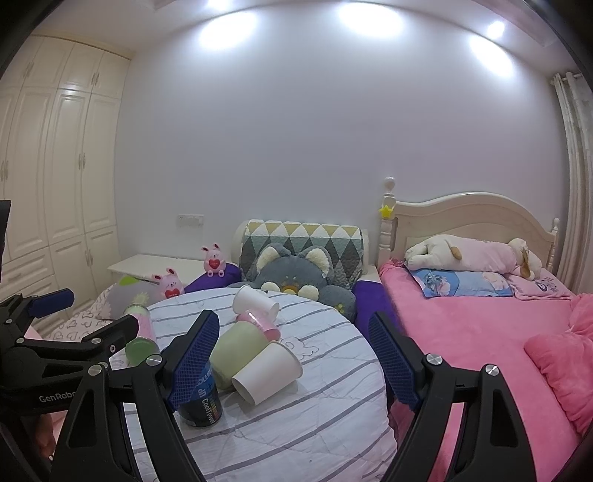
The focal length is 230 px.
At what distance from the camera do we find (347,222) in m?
1.304

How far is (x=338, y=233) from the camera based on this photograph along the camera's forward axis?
121.7 cm

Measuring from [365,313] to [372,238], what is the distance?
617mm

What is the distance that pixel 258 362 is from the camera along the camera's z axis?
291mm

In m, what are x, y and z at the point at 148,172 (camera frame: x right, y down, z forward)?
(-1.149, -0.646, 1.473)

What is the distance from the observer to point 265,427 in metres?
0.233

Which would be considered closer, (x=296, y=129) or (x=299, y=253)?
(x=299, y=253)

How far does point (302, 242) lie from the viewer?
120.1 centimetres

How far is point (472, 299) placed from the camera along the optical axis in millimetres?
818

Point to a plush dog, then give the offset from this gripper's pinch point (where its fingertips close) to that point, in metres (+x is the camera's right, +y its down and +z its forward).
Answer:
[471,255], offset (0.984, -0.025, 0.855)

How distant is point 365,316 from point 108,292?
151.0 centimetres

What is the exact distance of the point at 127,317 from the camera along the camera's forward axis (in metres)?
0.124

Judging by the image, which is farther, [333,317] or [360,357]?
[333,317]

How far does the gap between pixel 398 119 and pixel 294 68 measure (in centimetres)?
70.8

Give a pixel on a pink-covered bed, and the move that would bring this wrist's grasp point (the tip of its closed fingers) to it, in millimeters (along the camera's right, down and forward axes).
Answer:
(481,333), offset (673, 250, 441)

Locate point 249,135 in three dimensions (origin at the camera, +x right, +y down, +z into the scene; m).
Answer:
(-0.268, -0.726, 1.264)

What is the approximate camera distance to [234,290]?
638mm

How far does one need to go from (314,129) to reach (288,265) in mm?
791

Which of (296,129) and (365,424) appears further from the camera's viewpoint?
(296,129)
